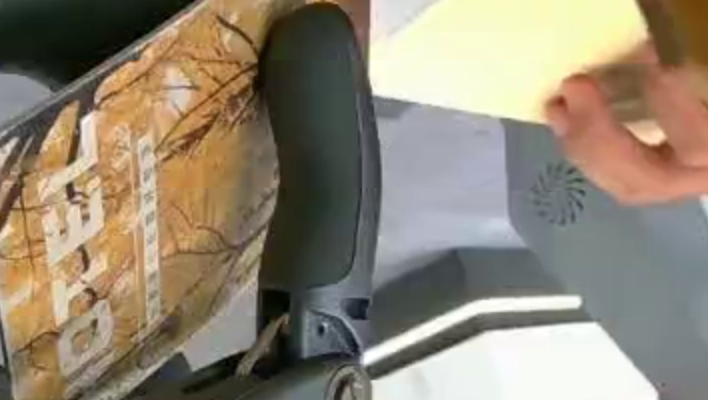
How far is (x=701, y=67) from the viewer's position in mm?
100

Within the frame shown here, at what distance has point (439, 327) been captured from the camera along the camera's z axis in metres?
3.03

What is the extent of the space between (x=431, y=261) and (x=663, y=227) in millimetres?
1922

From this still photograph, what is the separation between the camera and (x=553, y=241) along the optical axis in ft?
4.02

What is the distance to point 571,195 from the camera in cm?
120.6

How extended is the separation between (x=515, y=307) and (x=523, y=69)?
2848 millimetres

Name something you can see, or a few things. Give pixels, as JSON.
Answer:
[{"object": "card", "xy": [169, 187]}]

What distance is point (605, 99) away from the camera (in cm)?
30.7

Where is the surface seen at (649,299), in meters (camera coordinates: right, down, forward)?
(0.365, 0.122, 1.132)

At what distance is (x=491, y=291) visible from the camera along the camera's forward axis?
3.04 m

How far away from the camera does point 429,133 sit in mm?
2100

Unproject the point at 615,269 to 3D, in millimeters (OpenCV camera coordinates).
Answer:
(333, 87, 1163)

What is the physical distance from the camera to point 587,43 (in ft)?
0.92
